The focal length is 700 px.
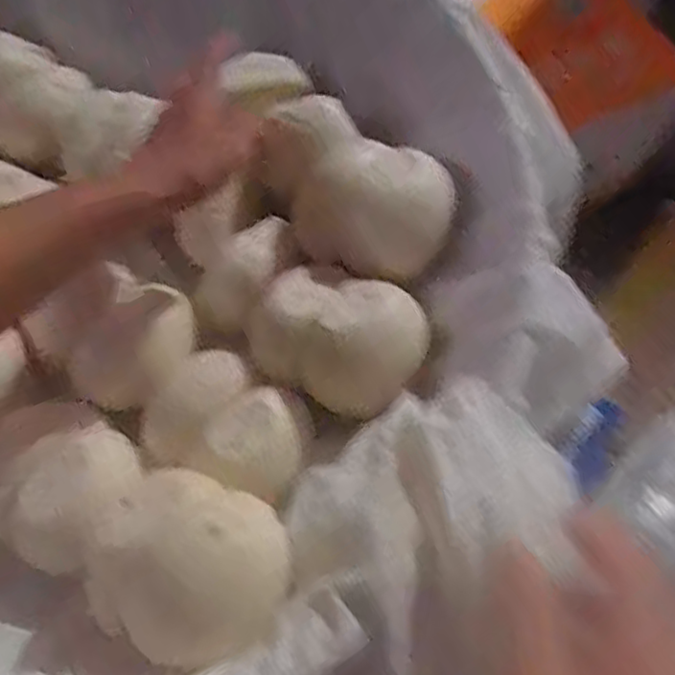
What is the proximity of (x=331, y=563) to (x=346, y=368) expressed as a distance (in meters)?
0.148

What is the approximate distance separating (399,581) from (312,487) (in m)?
0.109

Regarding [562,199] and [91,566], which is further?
[562,199]

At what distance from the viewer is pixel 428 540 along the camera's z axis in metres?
0.369

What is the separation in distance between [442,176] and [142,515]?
1.014 feet

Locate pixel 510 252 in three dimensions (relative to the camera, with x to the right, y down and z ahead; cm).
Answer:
(11.7, -5.7, 47.2)

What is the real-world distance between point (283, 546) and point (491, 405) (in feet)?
0.492

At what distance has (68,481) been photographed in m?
0.461

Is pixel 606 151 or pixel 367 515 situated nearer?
pixel 367 515

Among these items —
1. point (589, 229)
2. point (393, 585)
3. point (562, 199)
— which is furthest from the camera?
point (589, 229)

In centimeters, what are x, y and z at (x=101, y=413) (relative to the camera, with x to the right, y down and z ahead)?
(-17.4, 5.6, 51.3)

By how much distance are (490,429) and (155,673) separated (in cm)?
23.7

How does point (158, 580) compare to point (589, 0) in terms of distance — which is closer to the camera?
point (158, 580)

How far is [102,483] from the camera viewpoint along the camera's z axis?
0.461 meters

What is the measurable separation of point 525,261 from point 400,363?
0.112 meters

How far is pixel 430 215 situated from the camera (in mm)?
504

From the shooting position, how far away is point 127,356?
0.513 metres

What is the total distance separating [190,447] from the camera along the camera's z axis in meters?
0.466

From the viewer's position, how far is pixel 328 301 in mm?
478

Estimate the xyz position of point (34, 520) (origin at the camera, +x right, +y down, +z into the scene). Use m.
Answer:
(-0.194, 0.117, 0.448)

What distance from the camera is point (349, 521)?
401 mm

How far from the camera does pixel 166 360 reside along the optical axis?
512 millimetres

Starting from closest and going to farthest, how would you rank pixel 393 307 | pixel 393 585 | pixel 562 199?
pixel 393 585, pixel 393 307, pixel 562 199
